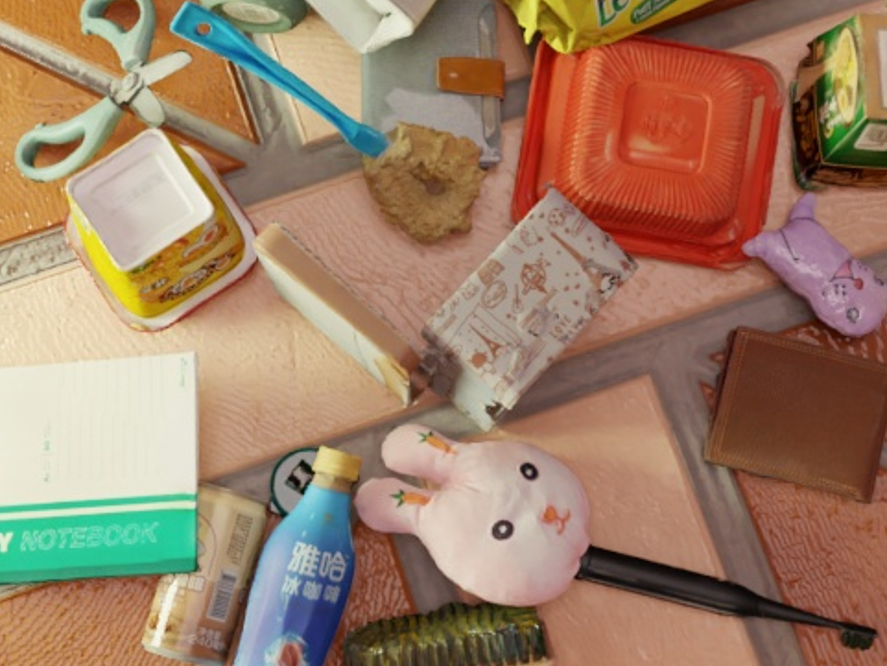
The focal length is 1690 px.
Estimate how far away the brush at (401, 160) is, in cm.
117.6
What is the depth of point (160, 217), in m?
1.101
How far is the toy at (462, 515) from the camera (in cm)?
115.0
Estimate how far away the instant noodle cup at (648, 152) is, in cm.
120.4
